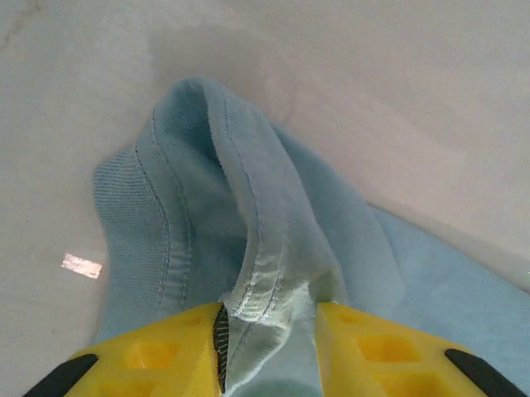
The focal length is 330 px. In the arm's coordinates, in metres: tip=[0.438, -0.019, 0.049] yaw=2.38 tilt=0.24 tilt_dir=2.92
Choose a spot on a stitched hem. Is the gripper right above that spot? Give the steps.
Stitched hem: pixel (257, 281)
Going straight down, the gripper lands at: (270, 319)
Offset right in the image: about -0.004 m
Offset up in the image: about 0.014 m
Image right, in the arm's axes = (cos(yaw), sin(yaw)) = (cos(2.38), sin(2.38)) = (-0.724, 0.690)
Image up, in the arm's axes = (-sin(yaw), cos(yaw)) = (-0.690, -0.724)
Move = offset right * image right + offset up * image up = -0.004 * (-0.724, 0.690) + 0.014 * (-0.690, -0.724) = (-0.007, -0.013) m
Goal = tip + move = (0.438, -0.019) + (-0.007, -0.013) = (0.431, -0.032) m
Length of the move = sqrt((-0.007)^2 + (-0.013)^2) = 0.015 m
Lined up (within 0.02 m)? 0.015 < 0.02, so yes
